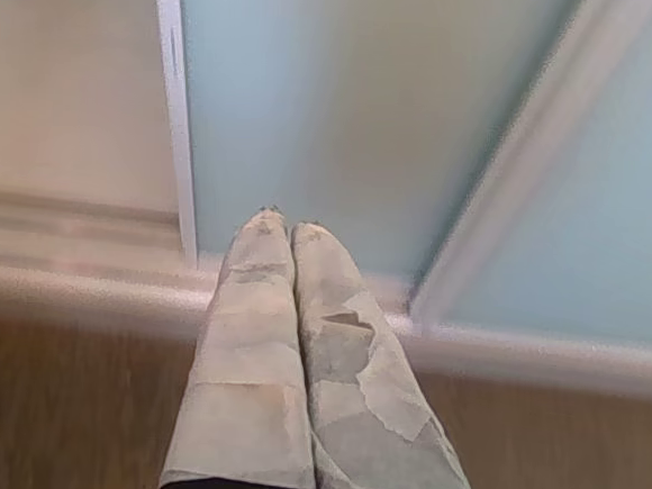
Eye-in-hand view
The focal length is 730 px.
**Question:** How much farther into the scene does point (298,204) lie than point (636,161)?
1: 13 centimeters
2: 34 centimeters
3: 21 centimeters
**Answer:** 1: 13 centimeters

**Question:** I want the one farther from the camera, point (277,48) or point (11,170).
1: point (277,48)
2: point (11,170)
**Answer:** 2: point (11,170)

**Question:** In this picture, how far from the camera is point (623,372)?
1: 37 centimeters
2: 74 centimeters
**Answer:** 2: 74 centimeters

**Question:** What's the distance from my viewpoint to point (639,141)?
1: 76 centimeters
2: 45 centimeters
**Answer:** 2: 45 centimeters

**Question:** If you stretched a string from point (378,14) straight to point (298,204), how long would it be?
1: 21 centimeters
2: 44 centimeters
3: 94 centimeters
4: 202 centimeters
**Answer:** 1: 21 centimeters

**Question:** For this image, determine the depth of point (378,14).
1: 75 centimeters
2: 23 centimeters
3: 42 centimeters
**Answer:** 3: 42 centimeters

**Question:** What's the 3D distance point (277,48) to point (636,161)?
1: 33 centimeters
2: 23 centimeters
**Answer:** 2: 23 centimeters

